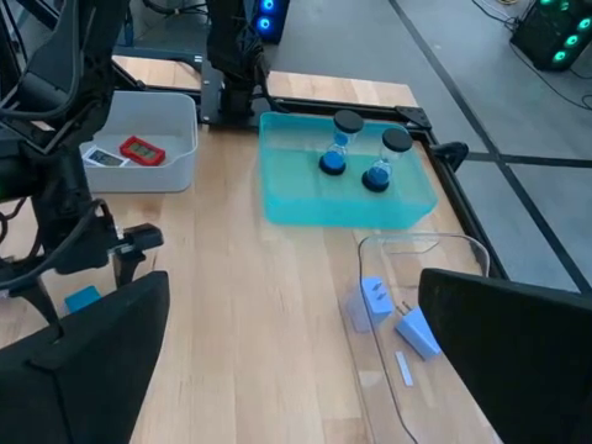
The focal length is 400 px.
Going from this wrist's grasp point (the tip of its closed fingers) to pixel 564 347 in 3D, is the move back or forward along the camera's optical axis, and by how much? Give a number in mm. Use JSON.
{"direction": "back", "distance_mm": 43}

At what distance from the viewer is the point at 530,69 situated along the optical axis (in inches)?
124.23

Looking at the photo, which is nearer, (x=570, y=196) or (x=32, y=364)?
(x=32, y=364)

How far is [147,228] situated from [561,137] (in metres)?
2.892

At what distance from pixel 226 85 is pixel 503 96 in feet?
8.843

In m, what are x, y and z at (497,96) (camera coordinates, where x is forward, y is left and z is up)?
(2.787, -1.346, 0.842)

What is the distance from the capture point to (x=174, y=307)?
0.476 m

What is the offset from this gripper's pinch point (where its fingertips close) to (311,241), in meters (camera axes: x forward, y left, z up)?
(0.478, -0.020, -0.010)

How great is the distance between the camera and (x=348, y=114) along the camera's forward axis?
630mm

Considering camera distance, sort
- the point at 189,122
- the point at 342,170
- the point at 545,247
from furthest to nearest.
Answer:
the point at 545,247 → the point at 342,170 → the point at 189,122

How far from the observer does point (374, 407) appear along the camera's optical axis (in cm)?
46.1

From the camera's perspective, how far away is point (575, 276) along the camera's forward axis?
73.99 inches

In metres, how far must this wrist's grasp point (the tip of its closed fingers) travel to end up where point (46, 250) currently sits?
0.364

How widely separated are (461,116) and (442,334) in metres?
2.693

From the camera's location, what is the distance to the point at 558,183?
229.8cm

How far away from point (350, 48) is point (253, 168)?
2.433 metres

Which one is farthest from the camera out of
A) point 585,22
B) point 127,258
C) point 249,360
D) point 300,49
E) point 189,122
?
point 585,22

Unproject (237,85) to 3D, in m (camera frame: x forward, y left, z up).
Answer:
(0.655, 0.098, 0.226)

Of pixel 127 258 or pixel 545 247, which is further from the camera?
pixel 545 247

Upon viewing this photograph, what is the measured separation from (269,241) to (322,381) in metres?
0.201

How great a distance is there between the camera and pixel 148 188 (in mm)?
561

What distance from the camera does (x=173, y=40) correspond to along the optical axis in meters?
2.115

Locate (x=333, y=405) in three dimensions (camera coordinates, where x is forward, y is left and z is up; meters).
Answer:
(0.452, -0.041, -0.204)

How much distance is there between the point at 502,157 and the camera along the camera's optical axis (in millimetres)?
2346

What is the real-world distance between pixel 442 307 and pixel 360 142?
64.6 centimetres

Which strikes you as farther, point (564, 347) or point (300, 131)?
point (300, 131)

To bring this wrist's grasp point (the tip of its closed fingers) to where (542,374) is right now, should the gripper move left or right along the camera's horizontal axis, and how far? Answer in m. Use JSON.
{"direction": "right", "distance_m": 0.041}
